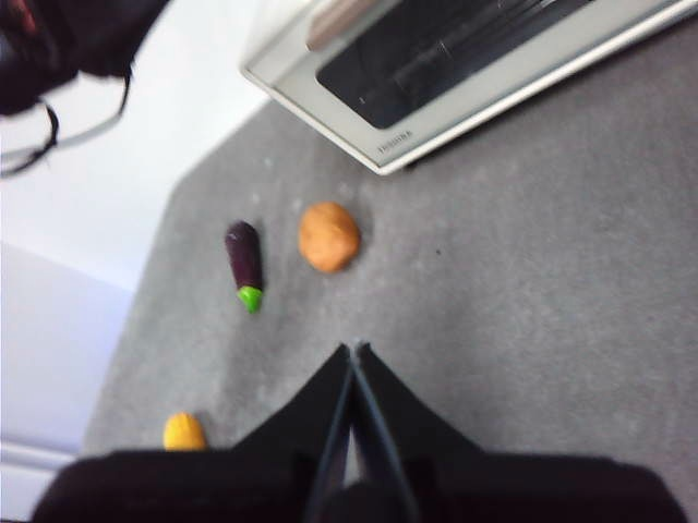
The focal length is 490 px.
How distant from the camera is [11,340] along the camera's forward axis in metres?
1.38

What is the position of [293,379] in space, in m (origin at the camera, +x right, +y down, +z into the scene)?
(-0.066, 0.124, 0.506)

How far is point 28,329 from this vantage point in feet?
4.64

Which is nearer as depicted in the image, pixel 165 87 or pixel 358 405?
pixel 358 405

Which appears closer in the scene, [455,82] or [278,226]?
[455,82]

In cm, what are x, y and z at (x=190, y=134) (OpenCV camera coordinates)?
(-35.1, -26.3, 103.3)

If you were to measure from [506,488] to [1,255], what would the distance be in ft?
5.50

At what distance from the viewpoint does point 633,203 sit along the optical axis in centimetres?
32.2

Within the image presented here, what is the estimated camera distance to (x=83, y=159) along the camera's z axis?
110.3 centimetres

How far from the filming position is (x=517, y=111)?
0.43 m

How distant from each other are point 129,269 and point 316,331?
1.21 m

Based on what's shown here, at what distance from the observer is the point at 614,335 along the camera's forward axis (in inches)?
11.69

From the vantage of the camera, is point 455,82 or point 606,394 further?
point 455,82

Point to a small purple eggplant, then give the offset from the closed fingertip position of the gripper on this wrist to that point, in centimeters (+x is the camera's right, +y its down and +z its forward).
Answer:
[245, 263], offset (-14.6, -2.2, 50.9)

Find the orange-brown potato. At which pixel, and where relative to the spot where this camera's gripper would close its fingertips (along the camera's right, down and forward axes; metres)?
(329, 235), offset (-0.028, -0.050, 0.357)

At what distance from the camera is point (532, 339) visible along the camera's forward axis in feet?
1.09

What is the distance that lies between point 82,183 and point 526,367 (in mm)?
1169

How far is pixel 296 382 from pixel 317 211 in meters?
0.18

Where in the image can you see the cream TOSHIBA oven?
(458, 65)

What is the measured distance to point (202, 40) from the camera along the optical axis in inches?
33.16
